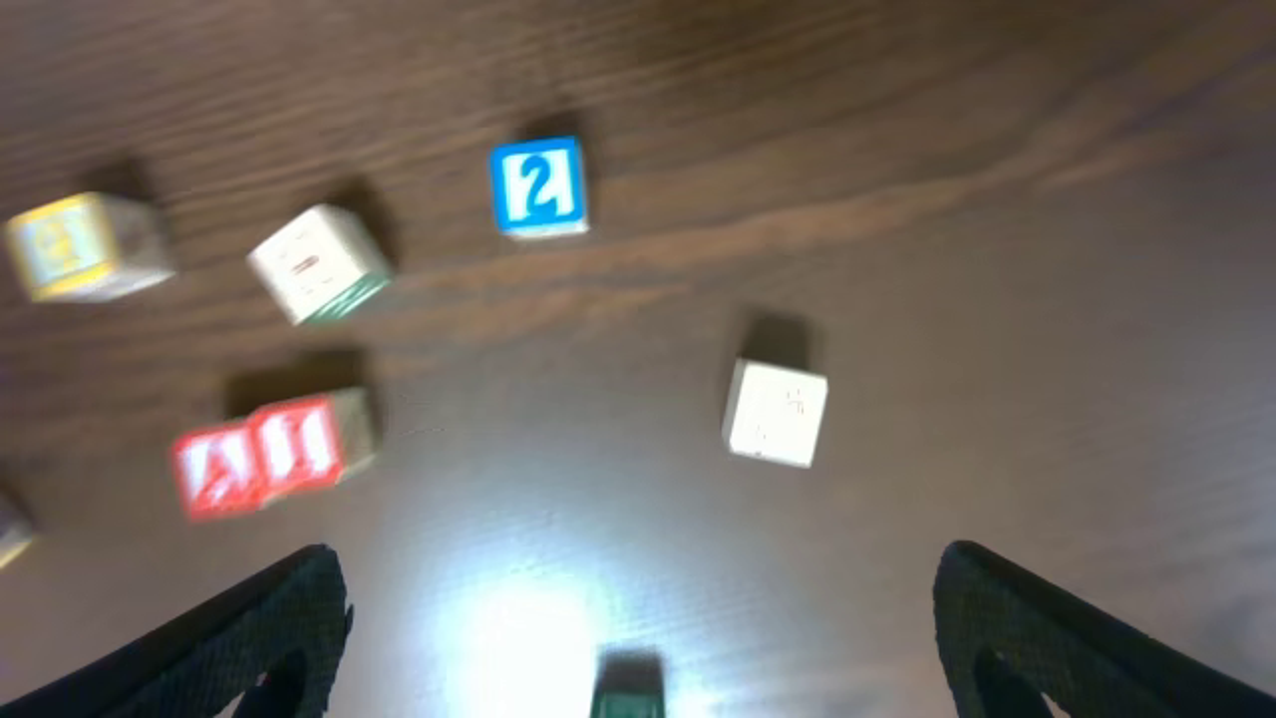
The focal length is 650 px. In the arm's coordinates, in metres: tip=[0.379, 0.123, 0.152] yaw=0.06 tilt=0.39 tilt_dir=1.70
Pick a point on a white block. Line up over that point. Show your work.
White block: pixel (778, 395)
Spot straight below the gripper: (645, 428)
Error right in the picture ≈ 0.046 m
Error up in the picture ≈ 0.017 m
Picture right, in the arm's axes = (cos(yaw), sin(yaw)) = (cos(0.06), sin(0.06)) = (0.998, 0.060)
Picture up, in the arm's axes = (-sin(yaw), cos(yaw)) = (-0.060, 0.998)
Move = error right × picture right + error up × picture up = 0.046 × (0.998, 0.060) + 0.017 × (-0.060, 0.998) = (0.045, 0.020) m
Goal = tip + move = (0.379, 0.123) + (0.045, 0.020) = (0.424, 0.143) m
Length of the move = √(0.045² + 0.020²) = 0.049 m
Lined up before moving (within 0.02 m)? 0.049 ≥ 0.02, so no
